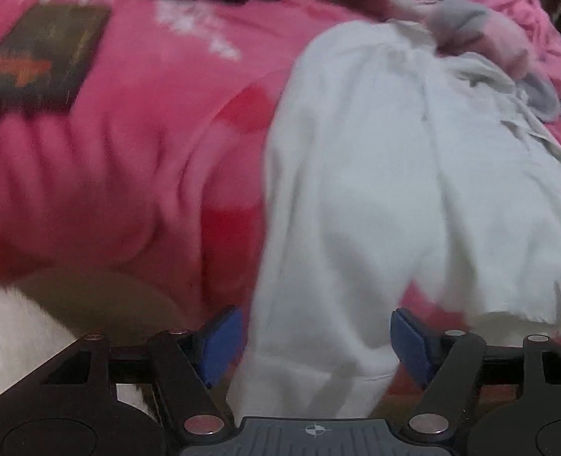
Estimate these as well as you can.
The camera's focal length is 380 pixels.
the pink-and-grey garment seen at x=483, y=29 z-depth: 55.8 cm
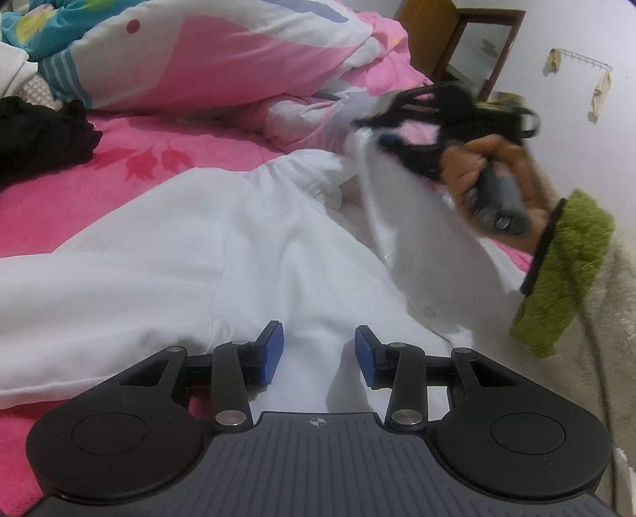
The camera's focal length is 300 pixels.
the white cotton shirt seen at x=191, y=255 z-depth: 15.0 cm
